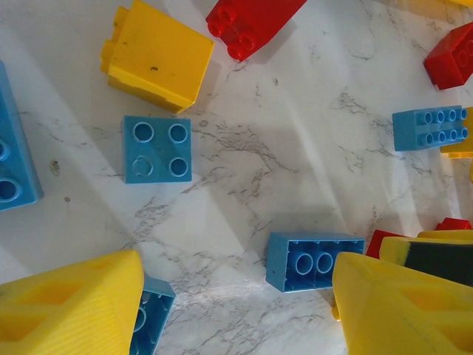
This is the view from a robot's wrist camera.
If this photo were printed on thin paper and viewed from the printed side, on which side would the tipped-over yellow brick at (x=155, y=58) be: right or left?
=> Left
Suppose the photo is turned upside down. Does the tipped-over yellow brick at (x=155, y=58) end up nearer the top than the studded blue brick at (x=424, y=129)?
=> No
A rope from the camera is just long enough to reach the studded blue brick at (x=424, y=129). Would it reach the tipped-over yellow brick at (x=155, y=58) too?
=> Yes
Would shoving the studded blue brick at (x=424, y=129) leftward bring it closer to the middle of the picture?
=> Yes
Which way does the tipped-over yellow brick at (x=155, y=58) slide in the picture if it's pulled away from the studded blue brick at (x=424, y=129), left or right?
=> Left
